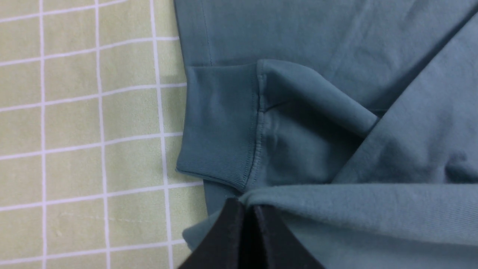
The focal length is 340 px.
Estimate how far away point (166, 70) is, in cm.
27.0
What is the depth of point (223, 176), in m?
0.25
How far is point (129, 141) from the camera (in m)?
0.26
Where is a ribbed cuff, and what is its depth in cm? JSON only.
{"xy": [218, 148], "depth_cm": 25.4}
